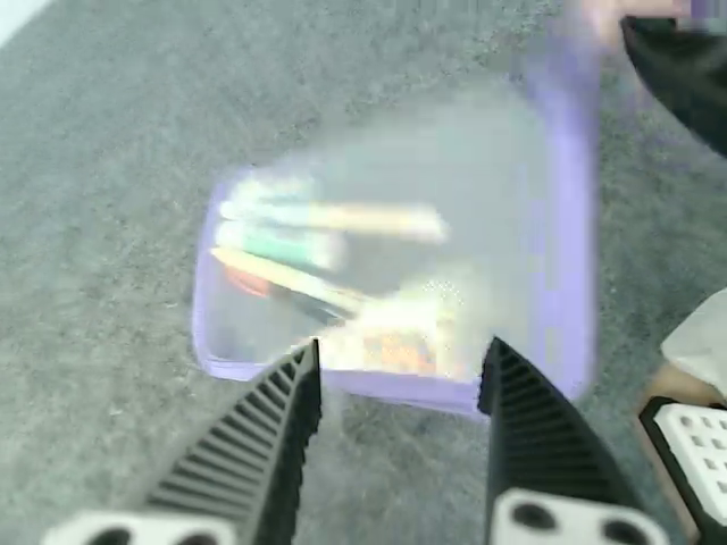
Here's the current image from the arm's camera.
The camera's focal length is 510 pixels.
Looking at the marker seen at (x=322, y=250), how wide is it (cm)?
~2.0 centimeters
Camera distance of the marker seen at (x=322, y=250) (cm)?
~31.6 centimeters
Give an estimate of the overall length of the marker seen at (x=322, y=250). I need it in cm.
~8.4 centimeters
